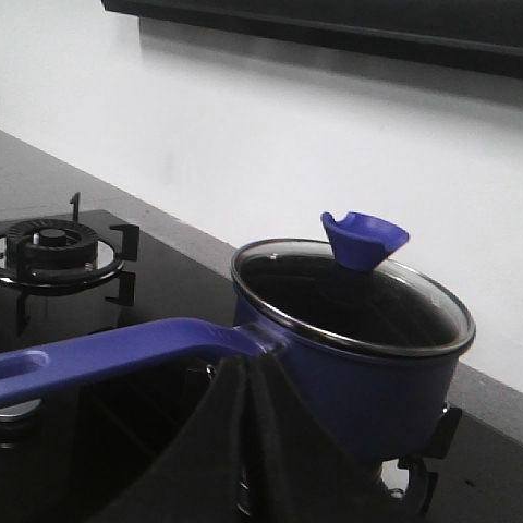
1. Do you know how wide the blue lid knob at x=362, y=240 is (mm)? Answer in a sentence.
The real-world width of the blue lid knob at x=362, y=240 is close to 51 mm.
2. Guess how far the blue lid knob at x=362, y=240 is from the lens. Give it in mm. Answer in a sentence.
From the lens, the blue lid knob at x=362, y=240 is about 346 mm away.
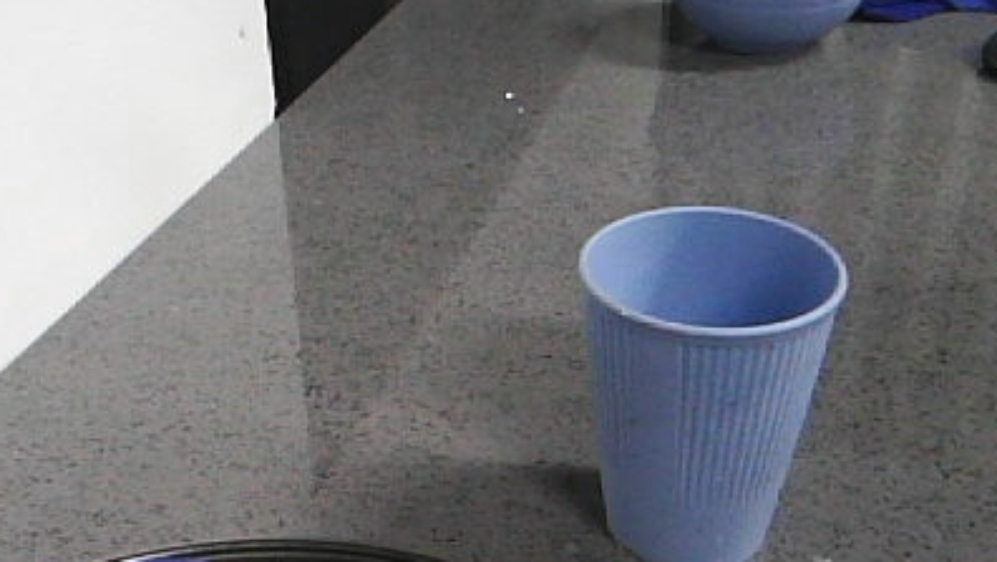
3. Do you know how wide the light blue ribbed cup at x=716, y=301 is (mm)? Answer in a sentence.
The real-world width of the light blue ribbed cup at x=716, y=301 is close to 69 mm.
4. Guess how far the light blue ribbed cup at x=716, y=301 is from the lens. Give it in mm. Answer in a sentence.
From the lens, the light blue ribbed cup at x=716, y=301 is about 437 mm away.
